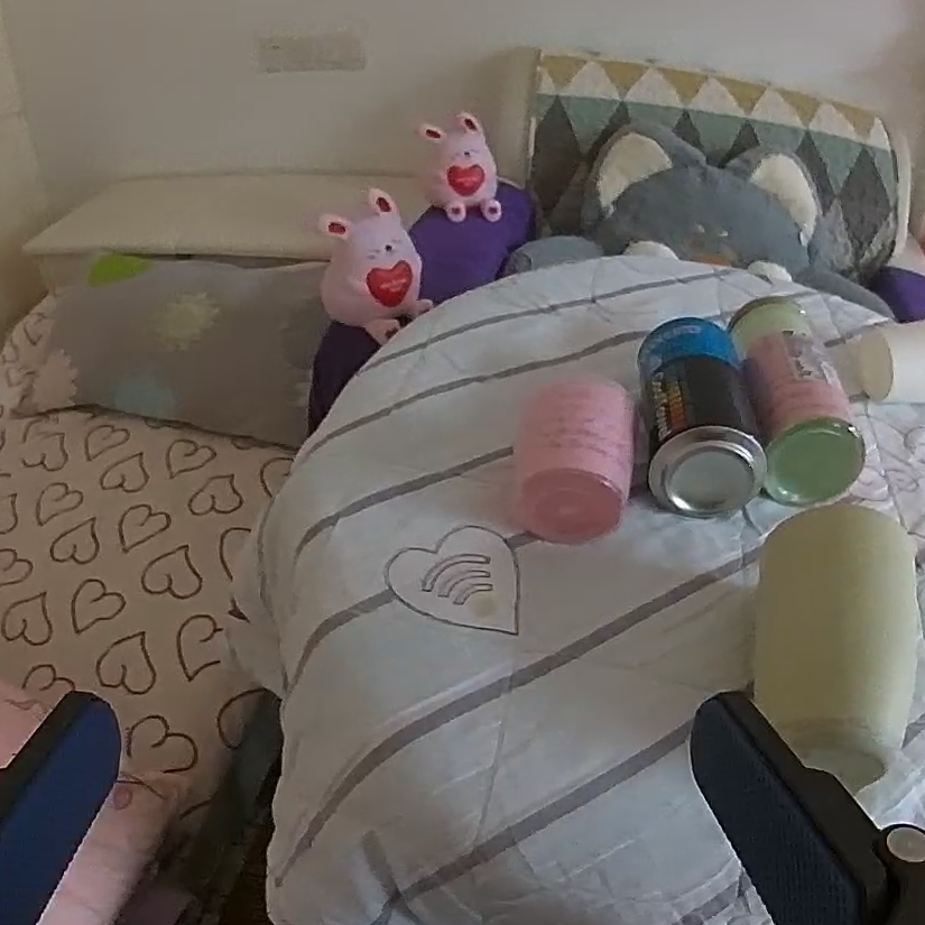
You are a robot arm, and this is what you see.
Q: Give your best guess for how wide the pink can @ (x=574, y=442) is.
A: 6 cm
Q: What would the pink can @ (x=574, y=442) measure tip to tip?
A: 8 cm
